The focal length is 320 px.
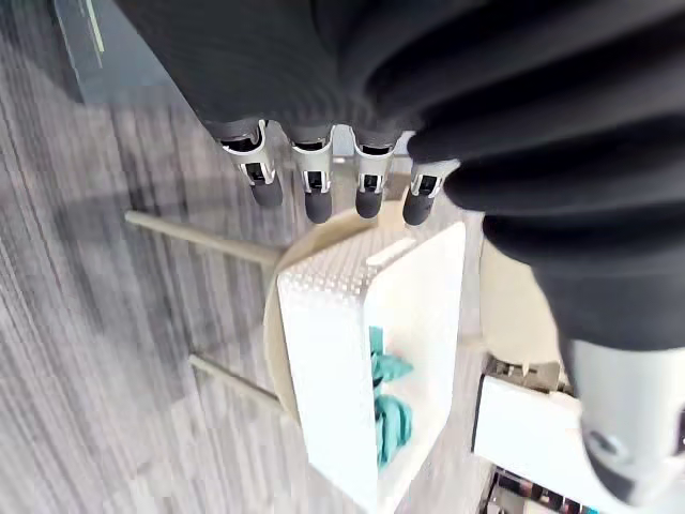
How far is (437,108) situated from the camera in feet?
0.209

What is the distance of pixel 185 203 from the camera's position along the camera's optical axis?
0.714 m

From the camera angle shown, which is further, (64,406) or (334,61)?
(64,406)

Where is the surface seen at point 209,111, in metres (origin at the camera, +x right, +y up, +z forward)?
(-0.037, 0.040, 0.085)

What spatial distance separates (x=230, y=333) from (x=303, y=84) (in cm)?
91.2

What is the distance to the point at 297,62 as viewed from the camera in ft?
0.222

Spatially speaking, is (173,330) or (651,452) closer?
(651,452)

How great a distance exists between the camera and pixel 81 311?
1.967ft

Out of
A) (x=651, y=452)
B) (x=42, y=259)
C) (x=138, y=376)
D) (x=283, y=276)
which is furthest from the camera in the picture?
(x=138, y=376)

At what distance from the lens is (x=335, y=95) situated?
75mm

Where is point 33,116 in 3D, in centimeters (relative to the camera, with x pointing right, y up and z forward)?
(-48.5, 23.0, 48.7)

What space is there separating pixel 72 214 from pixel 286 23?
2.239ft

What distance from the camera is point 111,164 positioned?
0.586 metres

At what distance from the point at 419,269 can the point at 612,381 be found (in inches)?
16.87

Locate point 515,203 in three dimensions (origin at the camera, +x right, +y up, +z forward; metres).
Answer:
(0.033, 0.013, 0.065)

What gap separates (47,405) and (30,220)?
0.337 m

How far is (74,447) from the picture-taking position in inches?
24.91

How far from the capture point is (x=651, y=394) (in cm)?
9.5

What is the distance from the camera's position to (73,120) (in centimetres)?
52.8

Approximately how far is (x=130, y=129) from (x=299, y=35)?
2.295 ft

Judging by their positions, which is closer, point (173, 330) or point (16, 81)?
point (16, 81)

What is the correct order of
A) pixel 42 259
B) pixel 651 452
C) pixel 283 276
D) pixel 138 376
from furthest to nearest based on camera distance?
pixel 138 376, pixel 42 259, pixel 283 276, pixel 651 452
